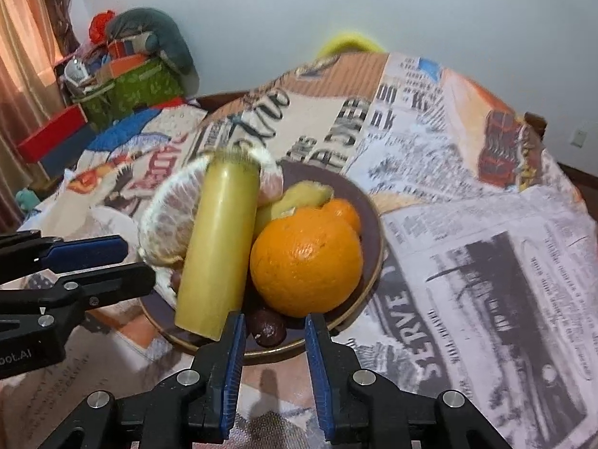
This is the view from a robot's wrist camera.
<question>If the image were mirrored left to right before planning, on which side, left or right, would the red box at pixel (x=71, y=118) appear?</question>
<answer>right</answer>
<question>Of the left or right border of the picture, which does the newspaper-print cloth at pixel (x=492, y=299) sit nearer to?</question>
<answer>right</answer>
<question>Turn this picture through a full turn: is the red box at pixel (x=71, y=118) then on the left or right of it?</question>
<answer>left</answer>
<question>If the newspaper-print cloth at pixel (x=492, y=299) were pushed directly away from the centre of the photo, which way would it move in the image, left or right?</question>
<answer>right</answer>
